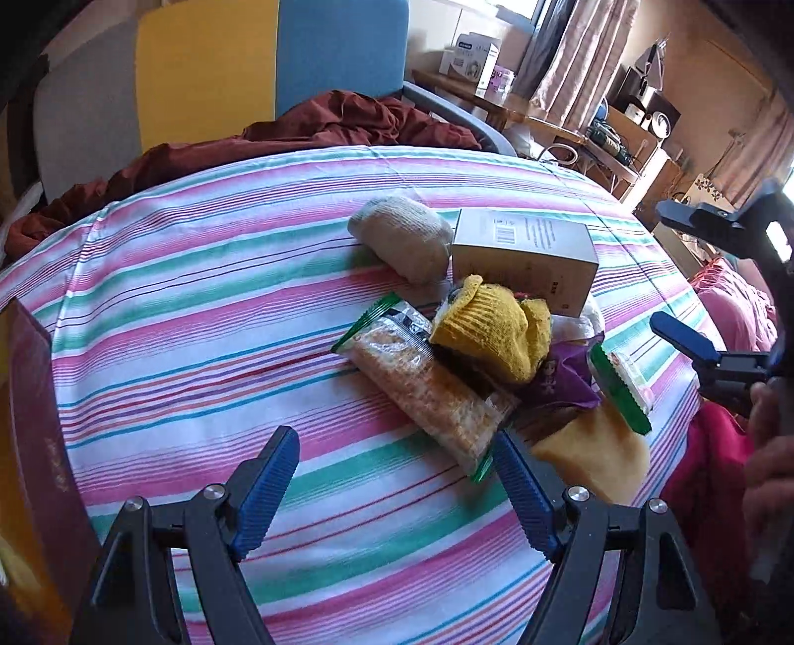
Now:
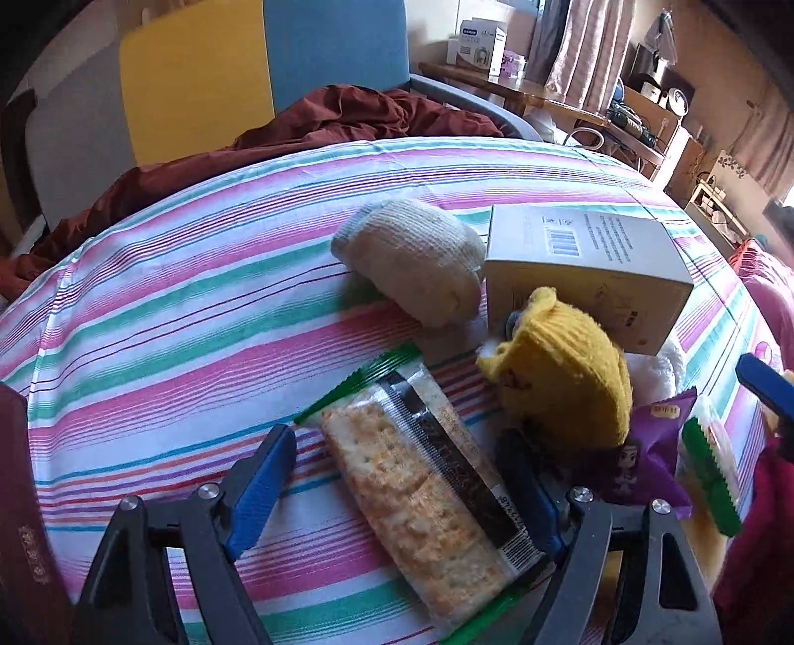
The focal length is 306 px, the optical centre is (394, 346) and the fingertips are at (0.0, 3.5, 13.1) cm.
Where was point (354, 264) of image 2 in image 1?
[363, 238]
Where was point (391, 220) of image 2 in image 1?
[392, 210]
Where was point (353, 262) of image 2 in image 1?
[362, 237]
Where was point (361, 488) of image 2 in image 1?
[390, 376]
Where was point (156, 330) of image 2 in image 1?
[202, 273]
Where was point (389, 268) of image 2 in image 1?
[388, 242]
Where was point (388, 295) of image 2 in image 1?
[386, 261]
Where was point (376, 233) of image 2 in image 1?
[381, 218]
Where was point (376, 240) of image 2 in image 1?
[381, 222]
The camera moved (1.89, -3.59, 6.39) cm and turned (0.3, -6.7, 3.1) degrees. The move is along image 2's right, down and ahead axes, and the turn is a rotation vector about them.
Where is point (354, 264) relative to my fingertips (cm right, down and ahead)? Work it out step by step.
Same point in image 1: (363, 238)
Lens distortion: small
Corrected for the turn = (363, 238) rotated by (-0.3, 6.7, -3.1) degrees = (393, 241)
Parallax in x = 393 − 354 = 39 px
Pixels from centre = 393 − 394 = -1 px
Depth = (focal length × move right − pixels from centre × move ahead) ÷ parallax = (306 × 1.89 − (-1) × 6.39) ÷ 39 = (578.34 − (-6.39)) ÷ 39 = 584.73 ÷ 39 = 15.0 cm
Right of the camera ≈ -2.1 cm
Down from the camera ≈ -4.2 cm
From the fingertips = (right, down, depth) − fingertips = (-2.1, -4.2, 15.0) − (0.0, 3.5, 13.1) = (-2.1, -7.7, 1.9) cm
Between the fingers? no
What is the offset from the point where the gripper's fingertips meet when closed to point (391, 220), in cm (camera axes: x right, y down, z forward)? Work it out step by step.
Same point in image 1: (392, 210)
Lens distortion: small
Corrected for the turn = (392, 210) rotated by (-0.3, 6.7, -3.1) degrees = (421, 211)
Parallax in x = 421 − 391 = 30 px
Pixels from centre = 421 − 394 = 27 px
Depth = (focal length × move right − pixels from centre × move ahead) ÷ parallax = (306 × 1.89 − 27 × 6.39) ÷ 30 = (578.34 − 172.53) ÷ 30 = 405.81 ÷ 30 = 13.5 cm
Right of the camera ≈ -0.1 cm
Down from the camera ≈ -5.9 cm
From the fingertips = (right, down, depth) − fingertips = (-0.1, -5.9, 13.5) − (0.0, 3.5, 13.1) = (-0.1, -9.4, 0.4) cm
Between the fingers? no
